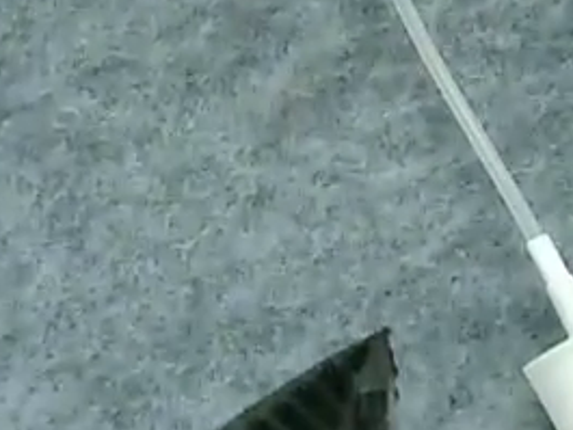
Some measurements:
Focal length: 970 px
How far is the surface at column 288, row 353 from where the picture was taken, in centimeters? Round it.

It's 18 centimeters away.

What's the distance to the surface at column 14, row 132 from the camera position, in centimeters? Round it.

I'd say 21 centimeters.

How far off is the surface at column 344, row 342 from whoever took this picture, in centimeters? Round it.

The depth is 17 centimeters.

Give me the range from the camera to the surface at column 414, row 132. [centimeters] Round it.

Close to 18 centimeters.

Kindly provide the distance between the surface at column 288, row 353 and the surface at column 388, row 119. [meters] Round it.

Around 0.05 meters.

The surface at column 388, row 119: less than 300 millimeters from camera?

Yes.

